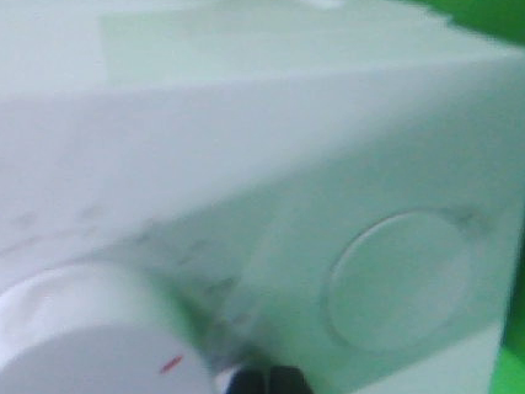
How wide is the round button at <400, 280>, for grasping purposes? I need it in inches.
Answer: 1.2 inches
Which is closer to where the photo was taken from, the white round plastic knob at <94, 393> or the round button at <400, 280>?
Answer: the white round plastic knob
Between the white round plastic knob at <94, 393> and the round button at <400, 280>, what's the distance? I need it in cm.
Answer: 6.1 centimetres
